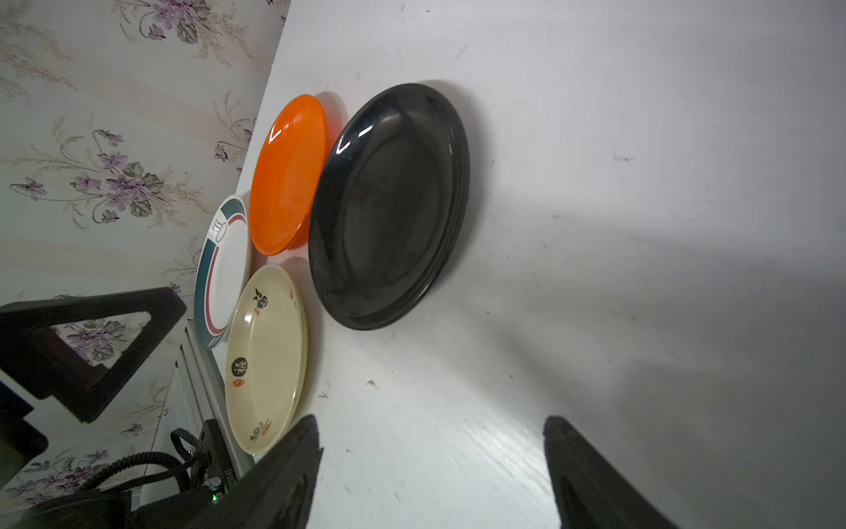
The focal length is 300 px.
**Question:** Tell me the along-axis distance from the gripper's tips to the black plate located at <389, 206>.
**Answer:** approx. 13.7cm

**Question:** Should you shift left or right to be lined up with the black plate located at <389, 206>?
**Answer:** left

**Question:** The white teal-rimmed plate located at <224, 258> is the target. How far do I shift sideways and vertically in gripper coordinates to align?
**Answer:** 27.9cm to the left; 8.8cm down

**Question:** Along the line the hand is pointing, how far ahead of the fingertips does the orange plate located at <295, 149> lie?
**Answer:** approx. 25.3cm

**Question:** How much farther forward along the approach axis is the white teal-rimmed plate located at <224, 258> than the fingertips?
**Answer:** approx. 30.2cm

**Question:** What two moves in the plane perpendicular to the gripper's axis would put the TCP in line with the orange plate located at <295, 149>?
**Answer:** 13.5cm to the left; 4.9cm up

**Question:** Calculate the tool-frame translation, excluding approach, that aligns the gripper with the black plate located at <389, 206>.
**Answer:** 2.7cm to the left; 2.9cm up

